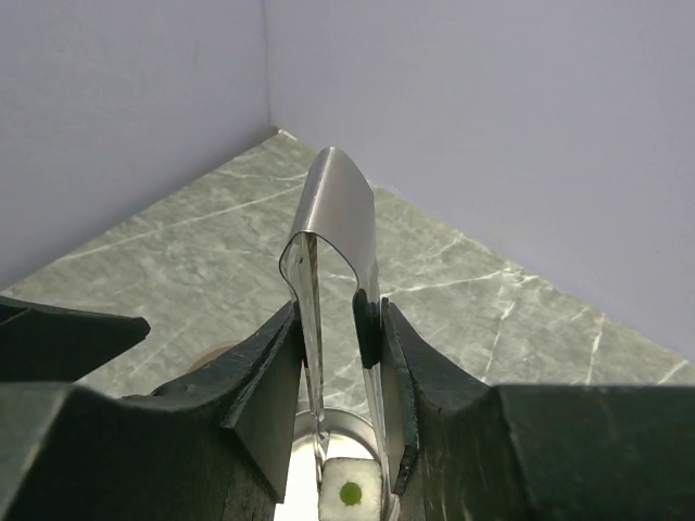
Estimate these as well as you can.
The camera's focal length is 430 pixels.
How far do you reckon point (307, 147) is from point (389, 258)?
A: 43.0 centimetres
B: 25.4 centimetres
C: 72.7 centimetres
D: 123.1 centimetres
B: 25.4 centimetres
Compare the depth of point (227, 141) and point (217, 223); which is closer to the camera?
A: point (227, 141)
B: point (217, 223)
B: point (217, 223)
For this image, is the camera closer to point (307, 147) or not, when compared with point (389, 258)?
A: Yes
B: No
B: No
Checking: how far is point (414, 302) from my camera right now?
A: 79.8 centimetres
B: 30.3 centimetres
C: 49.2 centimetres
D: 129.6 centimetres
C: 49.2 centimetres
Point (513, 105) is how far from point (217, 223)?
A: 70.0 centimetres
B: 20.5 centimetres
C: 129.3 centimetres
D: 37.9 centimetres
D: 37.9 centimetres
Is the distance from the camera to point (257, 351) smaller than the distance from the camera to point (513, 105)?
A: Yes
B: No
A: Yes
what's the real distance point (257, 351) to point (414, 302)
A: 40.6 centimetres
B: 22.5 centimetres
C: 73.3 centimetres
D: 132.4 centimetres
A: 40.6 centimetres
